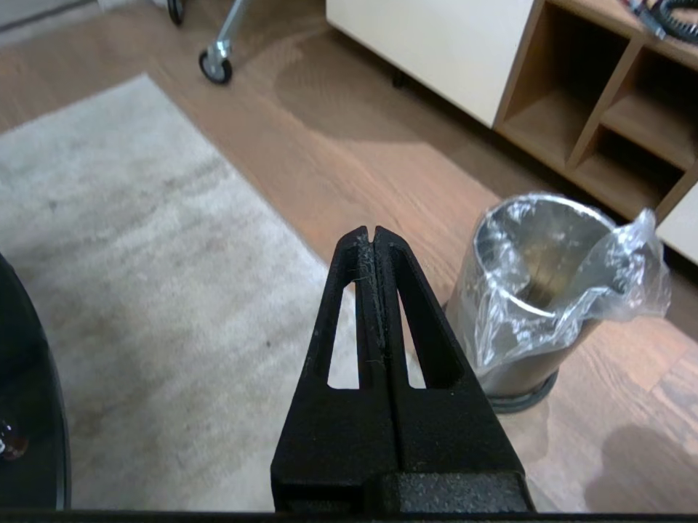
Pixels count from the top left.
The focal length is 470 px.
**Question:** What's the distance to pixel (89,381) from the camera position? [centimeters] Digits only.
**Answer:** 80.0

**Question:** what is distance of pixel (634,249) to the camera
[centimeters] Digits only.
**Answer:** 59.8

**Question:** From the viewpoint of this shot, is pixel (364,120) under 300 centimeters away?
**Answer:** Yep.

**Question:** Between pixel (541,443) and pixel (148,129), which is nearer the lens?
**Answer:** pixel (541,443)

**Question:** 200 centimeters: is pixel (70,324) farther than that from the camera?
**Answer:** Nope.

**Question:** Estimate the camera's range to pixel (590,154). [centimeters] Digits only.
**Answer:** 94.7

**Question:** Please compute the straight-line distance between pixel (148,129) and pixel (541,443). [centimeters] Digits only.
**Answer:** 113.8

**Question:** Can you estimate how far pixel (634,249) is from pixel (89,381)? [centimeters] Digits only.
**Answer:** 86.3

